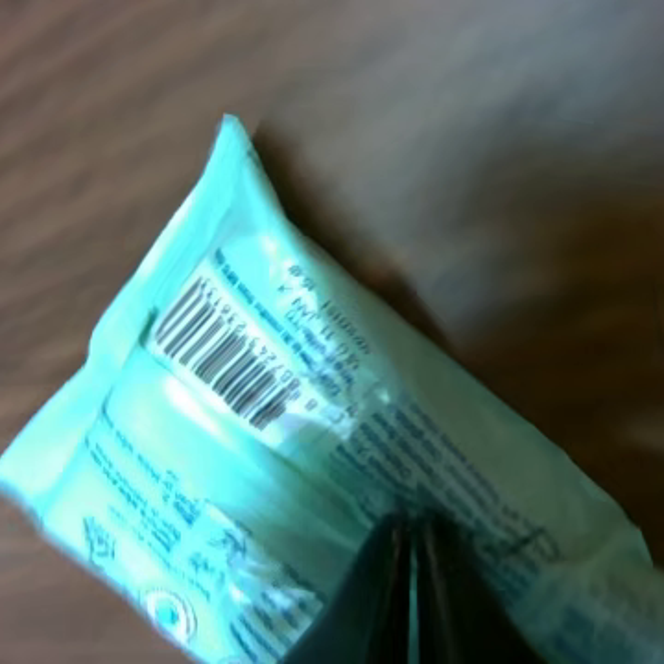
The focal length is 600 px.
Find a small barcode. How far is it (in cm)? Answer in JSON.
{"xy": [205, 340], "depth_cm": 9.4}
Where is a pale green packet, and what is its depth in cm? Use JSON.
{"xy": [262, 417], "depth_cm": 9.4}
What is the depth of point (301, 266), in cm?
9.0
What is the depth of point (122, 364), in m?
0.103
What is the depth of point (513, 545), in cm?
9.0
